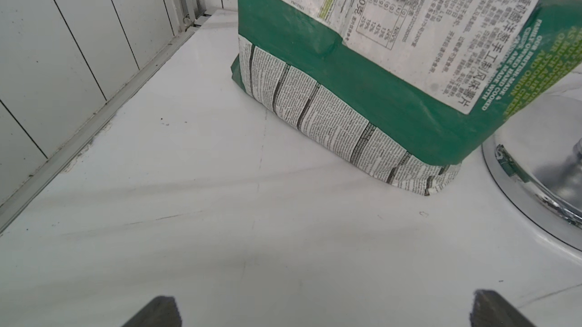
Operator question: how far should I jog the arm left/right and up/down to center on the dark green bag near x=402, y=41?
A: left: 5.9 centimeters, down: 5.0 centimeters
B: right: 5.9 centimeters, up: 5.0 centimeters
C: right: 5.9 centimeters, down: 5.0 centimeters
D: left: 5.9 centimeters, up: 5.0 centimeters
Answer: B
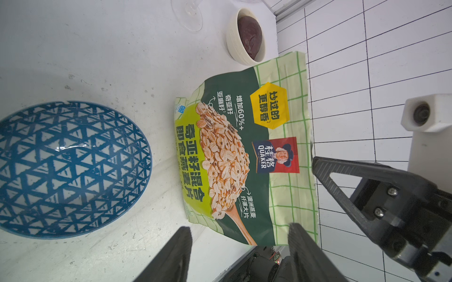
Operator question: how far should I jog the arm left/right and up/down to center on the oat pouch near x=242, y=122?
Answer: Right: 1.4 centimeters, up: 1.9 centimeters
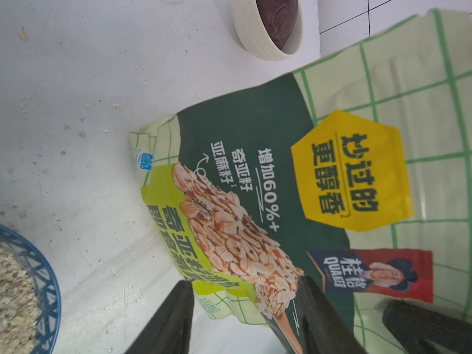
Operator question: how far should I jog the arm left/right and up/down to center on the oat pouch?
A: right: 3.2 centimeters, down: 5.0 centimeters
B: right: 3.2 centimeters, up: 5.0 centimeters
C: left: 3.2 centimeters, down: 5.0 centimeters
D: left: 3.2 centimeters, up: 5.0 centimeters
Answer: B
